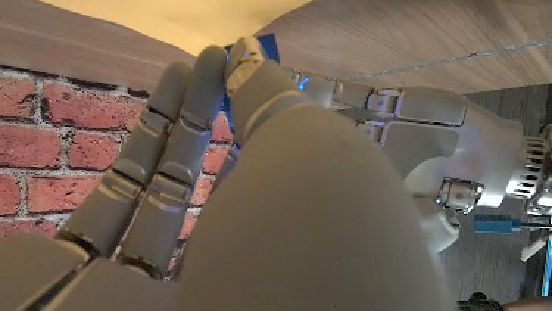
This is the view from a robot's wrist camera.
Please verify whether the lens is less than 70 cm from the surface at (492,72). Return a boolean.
true
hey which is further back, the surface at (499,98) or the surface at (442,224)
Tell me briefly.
The surface at (499,98) sits farther back.
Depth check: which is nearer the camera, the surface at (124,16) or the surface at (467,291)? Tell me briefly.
Going with the surface at (124,16).
